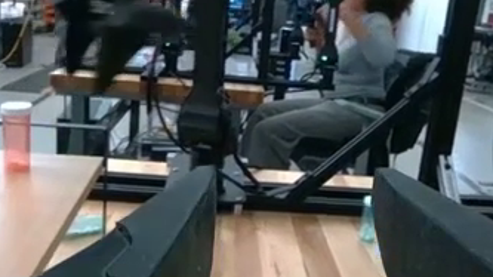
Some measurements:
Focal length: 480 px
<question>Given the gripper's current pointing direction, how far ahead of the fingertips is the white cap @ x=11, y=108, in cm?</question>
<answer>29.5</answer>
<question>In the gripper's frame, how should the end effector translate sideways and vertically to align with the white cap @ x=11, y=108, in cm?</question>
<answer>left: 22.9; down: 8.8</answer>
